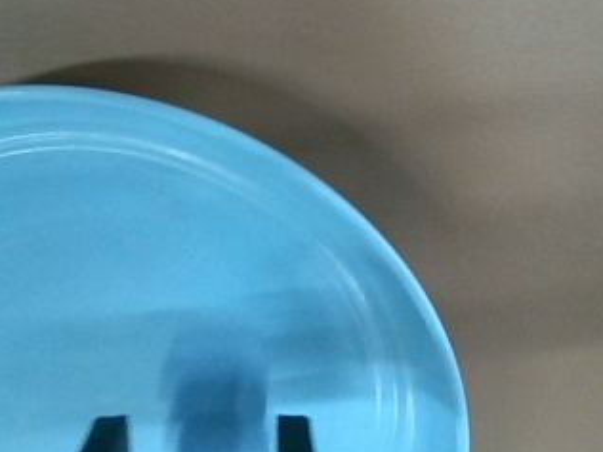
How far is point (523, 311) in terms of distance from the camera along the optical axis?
20.5cm

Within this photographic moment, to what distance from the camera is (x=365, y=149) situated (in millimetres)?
185

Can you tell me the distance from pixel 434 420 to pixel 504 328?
0.03 m

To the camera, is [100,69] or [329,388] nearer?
[100,69]

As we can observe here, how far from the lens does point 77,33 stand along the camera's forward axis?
0.17m

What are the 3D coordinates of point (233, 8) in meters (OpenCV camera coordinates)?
(-0.016, -0.051, 0.170)

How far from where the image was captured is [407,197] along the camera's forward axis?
191 mm

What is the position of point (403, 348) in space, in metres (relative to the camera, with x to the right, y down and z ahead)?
(0.026, 0.031, 0.195)

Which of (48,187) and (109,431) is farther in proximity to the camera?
(48,187)

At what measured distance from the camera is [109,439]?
15.0 centimetres

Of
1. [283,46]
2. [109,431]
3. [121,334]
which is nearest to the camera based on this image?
[109,431]

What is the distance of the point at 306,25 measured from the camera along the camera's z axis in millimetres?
172

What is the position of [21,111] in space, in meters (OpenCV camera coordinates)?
(-0.064, -0.026, 0.164)

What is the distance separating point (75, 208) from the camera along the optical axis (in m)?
0.18

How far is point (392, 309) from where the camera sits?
18.9 cm

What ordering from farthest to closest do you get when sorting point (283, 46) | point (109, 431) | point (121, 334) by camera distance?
point (121, 334) > point (283, 46) > point (109, 431)

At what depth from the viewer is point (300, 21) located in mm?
172

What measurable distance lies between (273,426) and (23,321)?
76 millimetres

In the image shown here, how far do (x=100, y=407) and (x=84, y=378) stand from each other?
1.0 cm

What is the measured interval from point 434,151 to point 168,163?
65mm

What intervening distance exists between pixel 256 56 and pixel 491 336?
0.327 ft

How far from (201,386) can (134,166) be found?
0.07m

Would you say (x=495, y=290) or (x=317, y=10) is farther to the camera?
(x=495, y=290)
